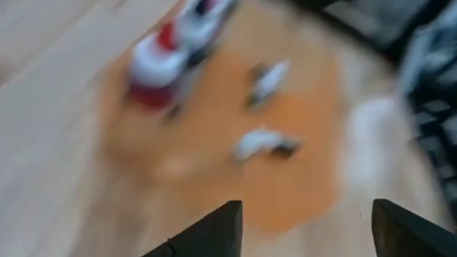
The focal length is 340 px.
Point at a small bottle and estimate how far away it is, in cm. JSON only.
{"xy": [159, 56], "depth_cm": 20.1}
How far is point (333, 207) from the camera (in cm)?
35.1
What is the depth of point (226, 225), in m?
0.086
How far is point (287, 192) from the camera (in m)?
0.321
